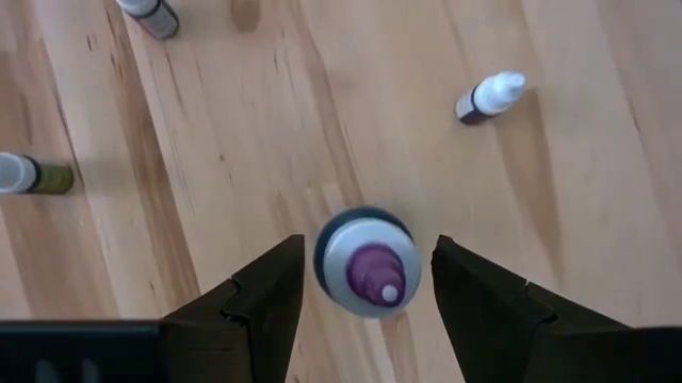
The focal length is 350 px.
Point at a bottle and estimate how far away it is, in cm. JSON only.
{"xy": [496, 94], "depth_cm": 16.5}
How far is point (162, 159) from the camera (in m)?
0.19
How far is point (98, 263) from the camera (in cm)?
18.6
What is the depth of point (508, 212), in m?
0.20
